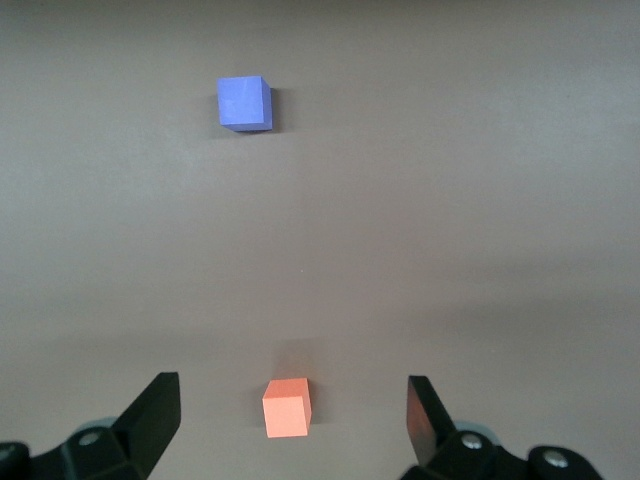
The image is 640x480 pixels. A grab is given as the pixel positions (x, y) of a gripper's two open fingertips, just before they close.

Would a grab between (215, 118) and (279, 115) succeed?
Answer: Yes

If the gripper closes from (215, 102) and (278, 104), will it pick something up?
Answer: Yes

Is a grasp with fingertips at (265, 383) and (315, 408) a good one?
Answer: Yes

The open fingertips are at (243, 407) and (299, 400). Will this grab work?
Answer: No

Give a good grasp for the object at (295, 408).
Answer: [[262, 407], [315, 404]]

